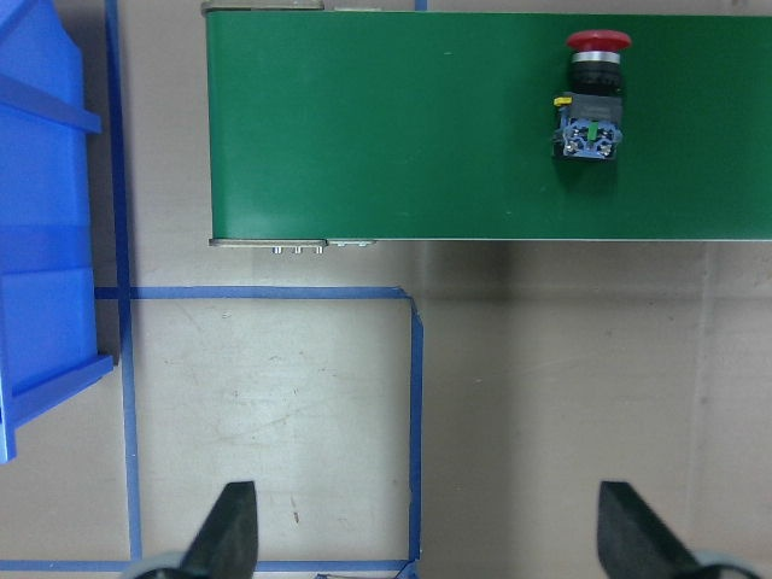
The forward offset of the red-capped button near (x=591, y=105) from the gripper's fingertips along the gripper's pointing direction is 22.6 centimeters.
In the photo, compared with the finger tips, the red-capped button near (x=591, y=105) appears higher.
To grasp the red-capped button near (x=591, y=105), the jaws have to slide right.
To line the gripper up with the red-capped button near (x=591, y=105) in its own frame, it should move 11.8 centimeters to the right and 15.5 centimeters up.
